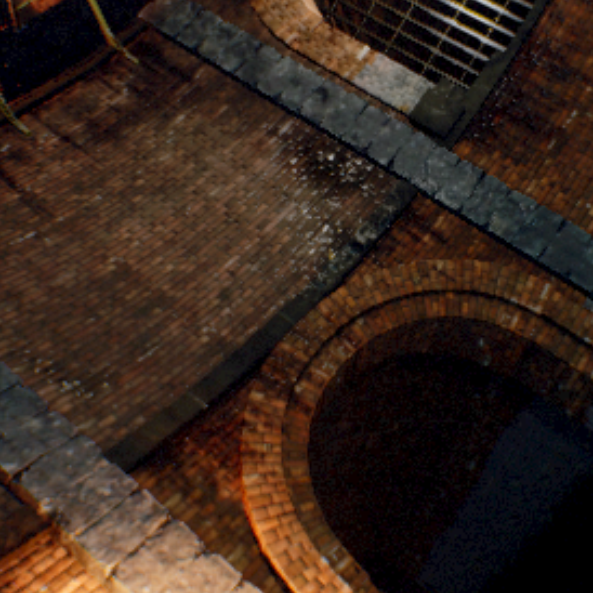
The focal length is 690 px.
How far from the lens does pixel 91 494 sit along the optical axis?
6.29 metres

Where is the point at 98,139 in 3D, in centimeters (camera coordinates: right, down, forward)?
(-260, -219, 968)

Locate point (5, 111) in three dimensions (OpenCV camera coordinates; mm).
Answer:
(-3801, -2552, 9726)

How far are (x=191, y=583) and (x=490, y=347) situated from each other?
14.3 feet

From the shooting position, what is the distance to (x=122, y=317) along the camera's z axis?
26.3ft

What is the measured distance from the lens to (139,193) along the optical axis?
30.1 ft

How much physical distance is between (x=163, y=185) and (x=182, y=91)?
1667mm

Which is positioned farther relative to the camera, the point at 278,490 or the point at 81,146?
the point at 81,146

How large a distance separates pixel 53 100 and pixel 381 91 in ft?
15.1

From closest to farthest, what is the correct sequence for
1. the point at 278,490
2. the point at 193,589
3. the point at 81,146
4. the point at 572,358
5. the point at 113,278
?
the point at 193,589 < the point at 278,490 < the point at 572,358 < the point at 113,278 < the point at 81,146

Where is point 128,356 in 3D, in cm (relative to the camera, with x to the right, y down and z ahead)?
(-166, 54, 770)

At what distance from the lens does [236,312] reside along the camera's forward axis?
822 cm

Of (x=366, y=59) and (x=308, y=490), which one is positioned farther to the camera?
(x=366, y=59)

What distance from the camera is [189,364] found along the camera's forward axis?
7728 millimetres

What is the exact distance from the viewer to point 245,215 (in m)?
9.00

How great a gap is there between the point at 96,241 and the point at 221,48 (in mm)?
3427

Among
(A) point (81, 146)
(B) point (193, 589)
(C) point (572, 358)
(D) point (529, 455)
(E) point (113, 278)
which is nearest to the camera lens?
(B) point (193, 589)

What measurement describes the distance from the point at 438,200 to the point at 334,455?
5.82m

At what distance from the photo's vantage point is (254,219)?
8.97m

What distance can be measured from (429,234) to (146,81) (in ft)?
15.6

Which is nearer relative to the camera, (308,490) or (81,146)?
(308,490)

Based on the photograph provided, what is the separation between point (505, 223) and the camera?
27.3 ft

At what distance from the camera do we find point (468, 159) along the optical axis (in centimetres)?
888
